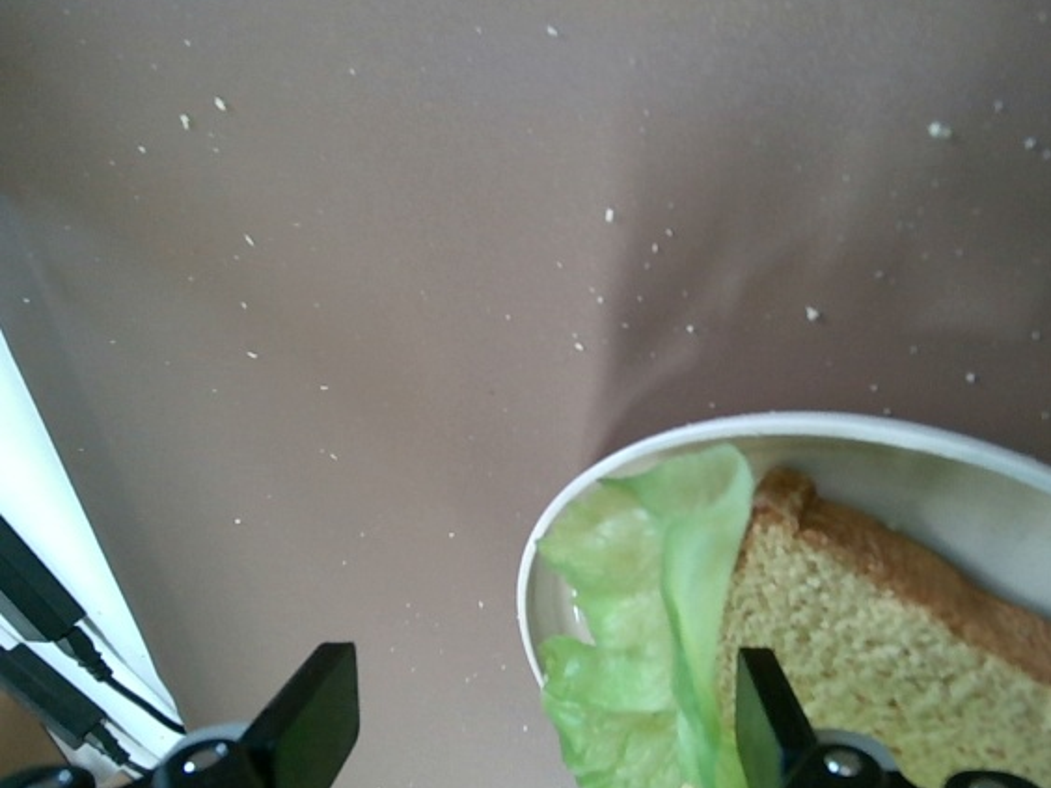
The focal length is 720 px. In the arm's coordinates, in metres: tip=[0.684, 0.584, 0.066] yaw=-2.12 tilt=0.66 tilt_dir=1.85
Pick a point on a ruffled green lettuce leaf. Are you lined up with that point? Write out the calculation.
Ruffled green lettuce leaf: at (643, 665)
Where the gripper would land if lowered straight down: (599, 600)
Offset right in the picture ≈ 0.014 m
Offset up in the picture ≈ -0.013 m
Picture right, in the arm's axes = (cos(yaw), sin(yaw)) = (cos(-2.12), sin(-2.12)) = (-0.522, -0.853)
Picture up, in the arm's axes = (-sin(yaw), cos(yaw)) = (0.853, -0.522)
Move = offset right × picture right + offset up × picture up = 0.014 × (-0.522, -0.853) + (-0.013) × (0.853, -0.522) = (-0.018, -0.005) m
New position = tip + move = (0.684, 0.584) + (-0.018, -0.005) = (0.666, 0.579) m
Length of the move = √((-0.018)² + (-0.005)²) = 0.019 m
Lined up (within 0.02 m)? 0.019 < 0.02, so yes
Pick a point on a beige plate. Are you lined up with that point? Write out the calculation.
Beige plate: at (969, 489)
Where the gripper would land if lowered straight down: (599, 600)
Offset right in the picture ≈ 0.074 m
Offset up in the picture ≈ 0.040 m
Picture right, in the arm's axes = (cos(yaw), sin(yaw)) = (cos(-2.12), sin(-2.12)) = (-0.522, -0.853)
Picture up, in the arm's axes = (-sin(yaw), cos(yaw)) = (0.853, -0.522)
Move = offset right × picture right + offset up × picture up = 0.074 × (-0.522, -0.853) + 0.040 × (0.853, -0.522) = (-0.005, -0.084) m
New position = tip + move = (0.684, 0.584) + (-0.005, -0.084) = (0.679, 0.500) m
Length of the move = √((-0.005)² + (-0.084)²) = 0.084 m
Lined up (within 0.02 m)? 0.084 ≥ 0.02, so no
